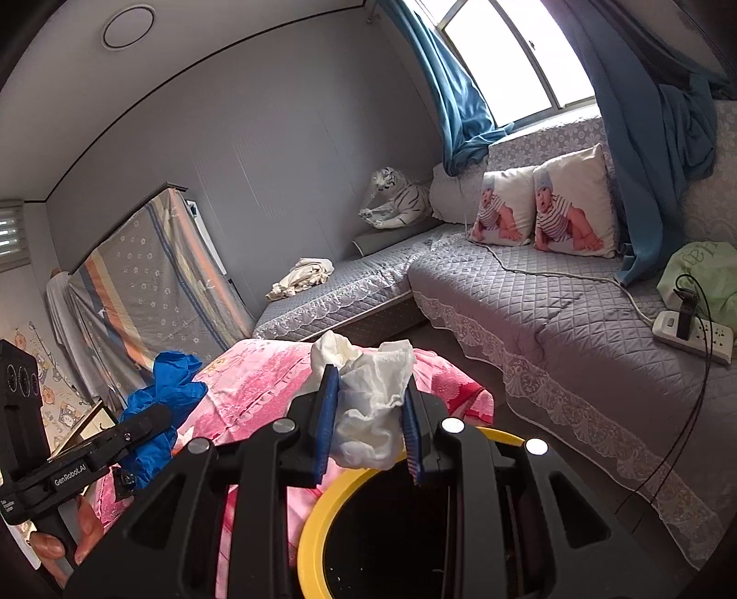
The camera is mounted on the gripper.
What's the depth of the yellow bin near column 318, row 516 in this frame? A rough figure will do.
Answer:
approximately 25 centimeters
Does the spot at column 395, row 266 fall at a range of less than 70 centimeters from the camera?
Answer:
nope
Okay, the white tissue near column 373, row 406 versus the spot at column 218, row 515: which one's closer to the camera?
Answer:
the spot at column 218, row 515
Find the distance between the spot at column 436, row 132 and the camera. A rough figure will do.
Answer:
approximately 232 centimeters
